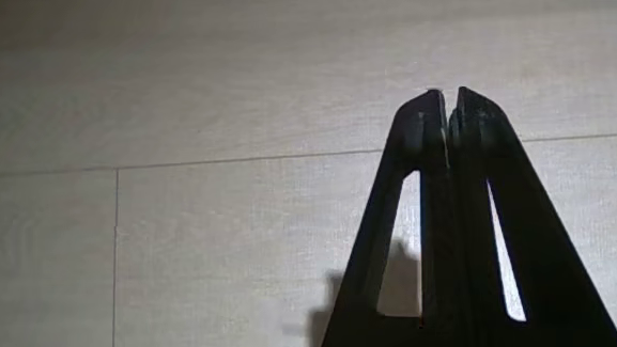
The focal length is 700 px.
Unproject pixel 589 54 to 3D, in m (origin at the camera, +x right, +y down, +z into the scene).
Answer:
(0.271, -0.114, 0.641)

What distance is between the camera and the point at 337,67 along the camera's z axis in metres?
0.677

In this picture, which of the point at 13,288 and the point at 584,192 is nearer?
the point at 584,192

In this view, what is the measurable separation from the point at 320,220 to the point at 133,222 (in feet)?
0.581

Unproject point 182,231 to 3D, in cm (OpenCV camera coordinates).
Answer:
(-11.5, 5.3, 67.5)

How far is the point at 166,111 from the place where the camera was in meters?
0.696

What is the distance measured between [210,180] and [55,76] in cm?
19.2

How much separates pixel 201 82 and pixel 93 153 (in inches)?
4.86

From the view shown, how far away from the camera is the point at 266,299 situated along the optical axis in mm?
653

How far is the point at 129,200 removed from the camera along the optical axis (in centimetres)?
68.8

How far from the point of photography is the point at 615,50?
0.638 meters

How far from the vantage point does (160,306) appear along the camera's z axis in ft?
2.188

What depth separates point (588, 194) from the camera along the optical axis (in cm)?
62.3

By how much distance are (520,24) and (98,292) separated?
0.472m

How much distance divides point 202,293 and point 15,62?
301 mm

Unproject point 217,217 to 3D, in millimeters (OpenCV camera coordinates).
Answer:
(-82, 40, 672)

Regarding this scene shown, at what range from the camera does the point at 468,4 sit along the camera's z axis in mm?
666

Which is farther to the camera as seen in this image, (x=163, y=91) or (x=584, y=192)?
(x=163, y=91)

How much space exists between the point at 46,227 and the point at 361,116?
317 mm

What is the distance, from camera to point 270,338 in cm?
64.7
